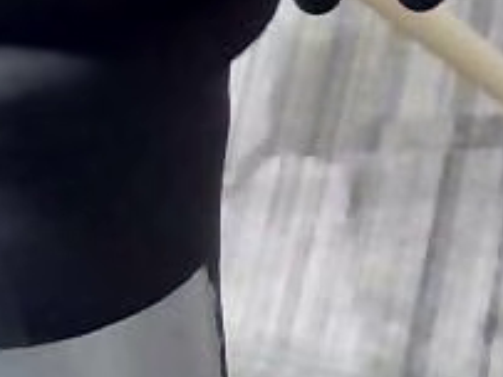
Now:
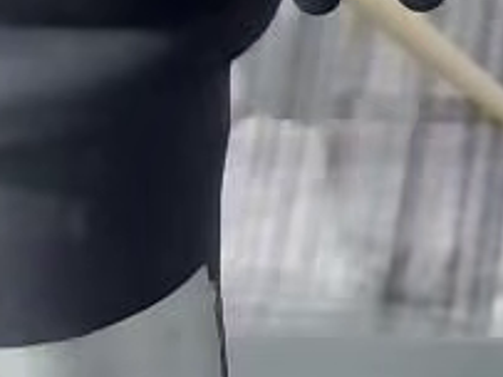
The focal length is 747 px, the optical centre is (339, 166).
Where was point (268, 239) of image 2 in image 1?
[279, 300]
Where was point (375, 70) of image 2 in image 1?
[407, 91]
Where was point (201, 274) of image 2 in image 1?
on the gripper
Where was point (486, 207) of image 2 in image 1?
out of view
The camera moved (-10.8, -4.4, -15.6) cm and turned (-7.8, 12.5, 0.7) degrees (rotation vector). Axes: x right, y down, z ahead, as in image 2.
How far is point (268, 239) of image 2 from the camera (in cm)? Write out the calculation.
Match in image 1: (279, 300)
Lens distortion: small
Corrected for the turn = (279, 300) rotated by (7.8, -12.5, -0.7) degrees = (112, 202)
Parallax in x = 112 - 268 = -156 px
Pixels from centre = 112 - 339 = -227 px
Depth = (focal length · move right - pixels from centre · move ahead) / parallax = (747 · (-10.8) - (-227) · (-15.6)) / (-156) = (-8067.6 - 3541.2) / (-156) = -11608.8 / (-156) = 74.4 cm
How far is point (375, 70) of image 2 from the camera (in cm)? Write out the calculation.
Match in image 1: (407, 91)
Lens distortion: small
Corrected for the turn = (407, 91) rotated by (7.8, -12.5, -0.7) degrees = (241, -15)
Parallax in x = 241 - 375 = -134 px
Pixels from centre = 241 - 339 = -98 px
Depth = (focal length · move right - pixels from centre · move ahead) / parallax = (747 · (-10.8) - (-98) · (-15.6)) / (-134) = (-8067.6 - 1528.8) / (-134) = -9596.4 / (-134) = 71.6 cm
